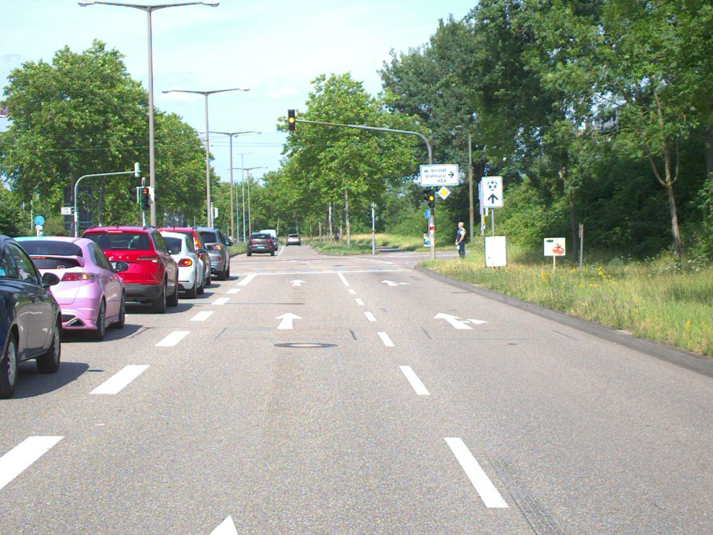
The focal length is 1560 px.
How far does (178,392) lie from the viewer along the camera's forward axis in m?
14.6

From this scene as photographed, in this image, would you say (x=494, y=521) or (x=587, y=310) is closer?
(x=494, y=521)

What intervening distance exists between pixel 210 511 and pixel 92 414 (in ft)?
14.7

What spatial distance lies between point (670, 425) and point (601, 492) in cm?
337

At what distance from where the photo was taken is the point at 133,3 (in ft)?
194

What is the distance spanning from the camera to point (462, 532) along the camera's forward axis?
792cm

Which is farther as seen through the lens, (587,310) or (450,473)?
(587,310)

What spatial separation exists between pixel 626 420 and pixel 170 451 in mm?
4047

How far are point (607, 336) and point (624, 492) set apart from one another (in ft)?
44.5

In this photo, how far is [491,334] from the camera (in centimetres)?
2285

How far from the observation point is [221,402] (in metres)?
13.8

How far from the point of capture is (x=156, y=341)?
20.9m

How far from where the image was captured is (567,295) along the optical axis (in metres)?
27.9

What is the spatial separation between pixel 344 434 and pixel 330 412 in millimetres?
1396

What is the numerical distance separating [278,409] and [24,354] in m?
2.41

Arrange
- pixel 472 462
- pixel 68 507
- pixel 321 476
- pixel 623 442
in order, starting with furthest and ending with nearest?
1. pixel 623 442
2. pixel 472 462
3. pixel 321 476
4. pixel 68 507

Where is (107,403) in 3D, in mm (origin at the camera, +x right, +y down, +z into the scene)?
(-2182, 1181, 13636)

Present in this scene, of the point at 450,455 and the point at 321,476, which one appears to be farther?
the point at 450,455

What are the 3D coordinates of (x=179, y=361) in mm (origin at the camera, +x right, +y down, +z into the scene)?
(-2043, 1076, 17980)

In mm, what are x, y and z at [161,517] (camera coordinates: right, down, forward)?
(-1035, 1317, 8261)

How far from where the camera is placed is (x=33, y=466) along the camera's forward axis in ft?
32.6

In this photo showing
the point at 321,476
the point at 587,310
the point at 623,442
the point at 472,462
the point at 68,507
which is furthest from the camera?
the point at 587,310

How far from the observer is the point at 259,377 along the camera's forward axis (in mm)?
16090
